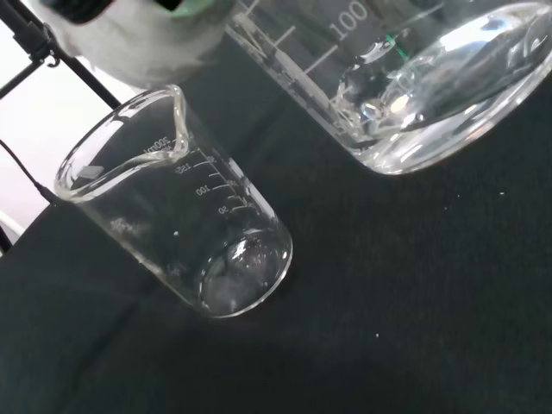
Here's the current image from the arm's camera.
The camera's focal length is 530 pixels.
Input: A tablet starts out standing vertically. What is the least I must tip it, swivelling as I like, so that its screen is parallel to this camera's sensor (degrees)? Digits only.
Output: 33
